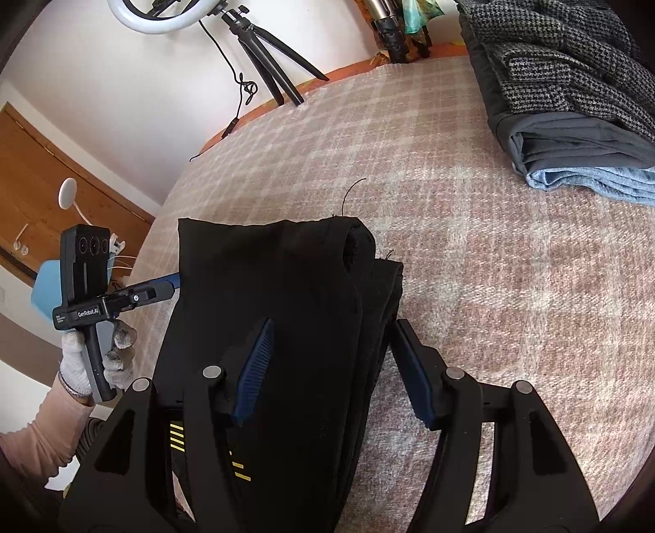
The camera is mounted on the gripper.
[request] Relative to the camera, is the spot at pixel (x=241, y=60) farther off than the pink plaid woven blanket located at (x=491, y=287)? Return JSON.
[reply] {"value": true}
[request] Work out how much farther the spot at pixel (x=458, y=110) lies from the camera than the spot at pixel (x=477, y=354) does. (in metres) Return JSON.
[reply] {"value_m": 0.067}
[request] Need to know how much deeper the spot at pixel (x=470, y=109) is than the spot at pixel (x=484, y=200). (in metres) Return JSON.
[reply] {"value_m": 0.033}
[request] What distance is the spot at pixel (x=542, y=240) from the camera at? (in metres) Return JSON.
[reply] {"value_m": 0.094}
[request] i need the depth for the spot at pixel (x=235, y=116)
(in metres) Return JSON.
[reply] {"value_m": 0.544}
